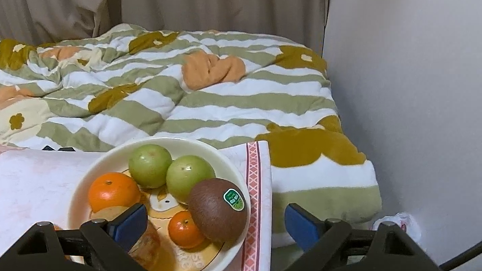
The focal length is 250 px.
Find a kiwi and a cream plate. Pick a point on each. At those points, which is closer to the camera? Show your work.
Kiwi: at (217, 205), depth ≈ 21.5 cm
Cream plate: at (115, 159), depth ≈ 30.6 cm
Comparison: 21.5 < 30.6
Closer: kiwi
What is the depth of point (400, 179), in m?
0.565
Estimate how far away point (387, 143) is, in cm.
64.2
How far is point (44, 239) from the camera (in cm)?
7.2
